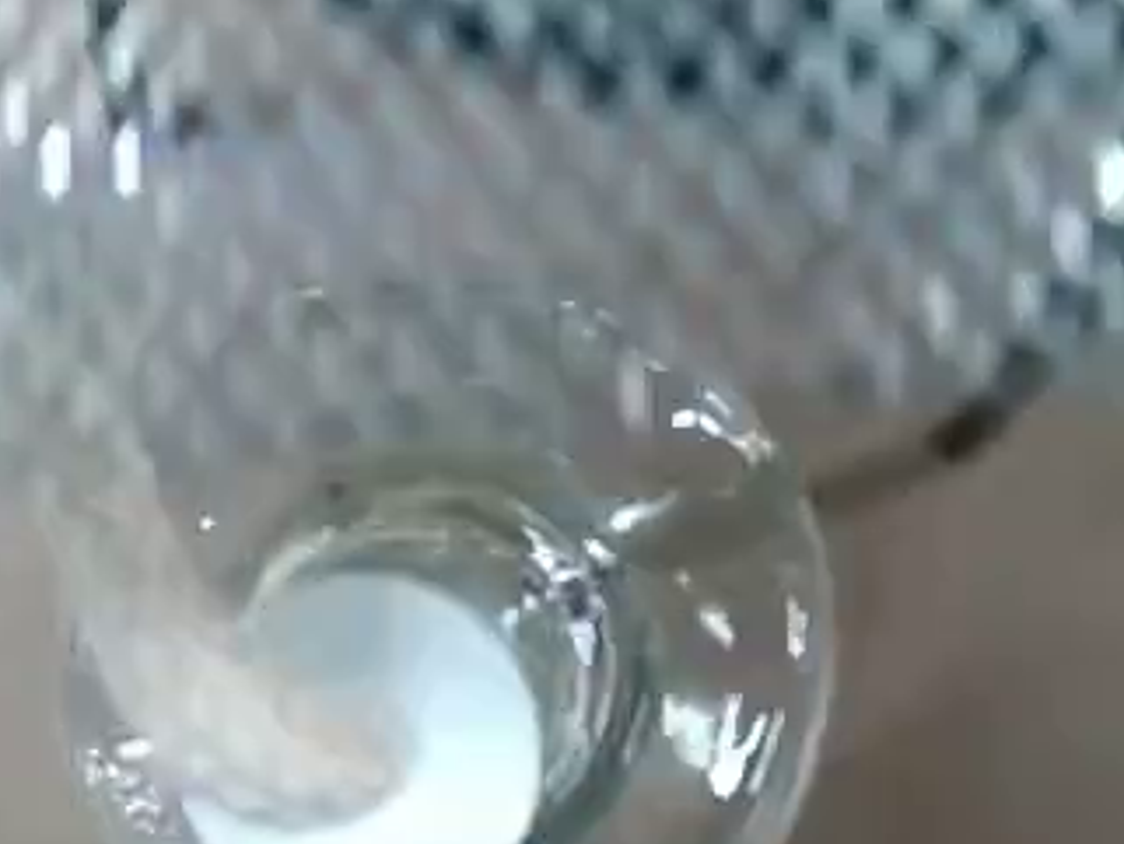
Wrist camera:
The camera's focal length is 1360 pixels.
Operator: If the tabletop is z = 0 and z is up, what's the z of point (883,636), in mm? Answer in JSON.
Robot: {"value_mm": 0}
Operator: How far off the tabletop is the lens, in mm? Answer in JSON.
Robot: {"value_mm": 180}
